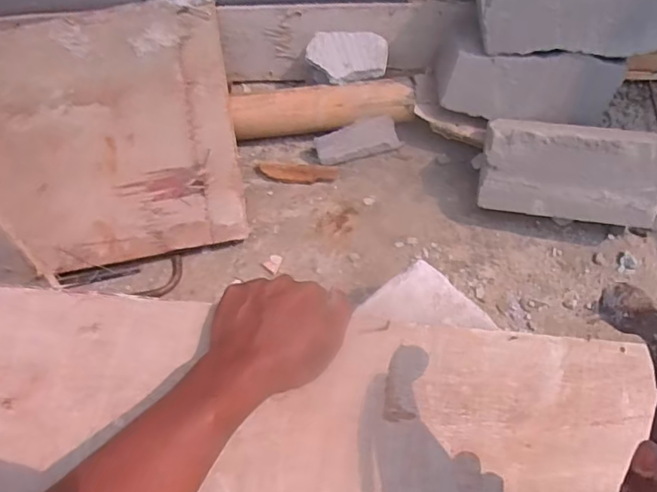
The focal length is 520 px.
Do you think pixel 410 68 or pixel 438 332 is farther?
pixel 410 68

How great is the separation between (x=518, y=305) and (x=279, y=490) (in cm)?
34.9

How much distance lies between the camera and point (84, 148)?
0.658 m

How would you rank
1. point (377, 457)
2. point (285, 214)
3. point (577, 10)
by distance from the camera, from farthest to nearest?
point (285, 214) > point (577, 10) > point (377, 457)

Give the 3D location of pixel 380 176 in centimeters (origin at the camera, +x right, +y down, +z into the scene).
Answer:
(7.0, -9.3, 69.6)

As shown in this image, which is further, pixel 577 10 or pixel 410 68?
pixel 410 68

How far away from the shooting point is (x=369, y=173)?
70.0 cm

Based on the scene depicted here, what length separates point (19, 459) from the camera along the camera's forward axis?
450 mm

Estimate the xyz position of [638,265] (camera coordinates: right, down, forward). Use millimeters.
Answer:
(382, 24, 624)

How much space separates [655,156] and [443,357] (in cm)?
33.3

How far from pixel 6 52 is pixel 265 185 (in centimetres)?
35.3

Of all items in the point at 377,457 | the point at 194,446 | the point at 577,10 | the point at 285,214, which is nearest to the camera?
the point at 194,446

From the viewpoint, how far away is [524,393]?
463mm

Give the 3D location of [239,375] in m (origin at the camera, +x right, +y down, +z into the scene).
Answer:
(-0.066, 0.097, 0.394)

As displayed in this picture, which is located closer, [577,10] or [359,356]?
[359,356]

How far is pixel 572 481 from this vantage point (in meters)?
0.444

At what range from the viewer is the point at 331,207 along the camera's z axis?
0.684 m

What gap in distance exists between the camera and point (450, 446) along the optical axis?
0.452 m

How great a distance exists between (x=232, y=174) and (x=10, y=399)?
326 millimetres

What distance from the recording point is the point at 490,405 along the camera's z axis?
1.516 ft

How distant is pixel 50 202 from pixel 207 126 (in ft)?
0.683

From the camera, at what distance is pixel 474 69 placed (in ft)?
2.021

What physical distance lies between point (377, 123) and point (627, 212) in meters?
0.321
